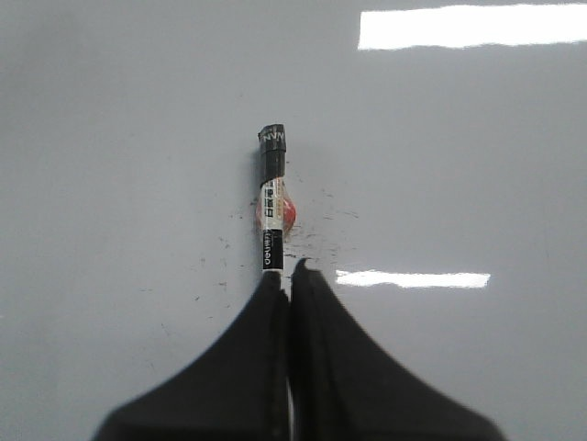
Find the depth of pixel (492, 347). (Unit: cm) 32.2 centimeters.
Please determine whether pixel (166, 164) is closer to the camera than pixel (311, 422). No.
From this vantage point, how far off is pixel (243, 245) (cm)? 34.2 centimeters.
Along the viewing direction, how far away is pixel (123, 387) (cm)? 32.0 centimeters.
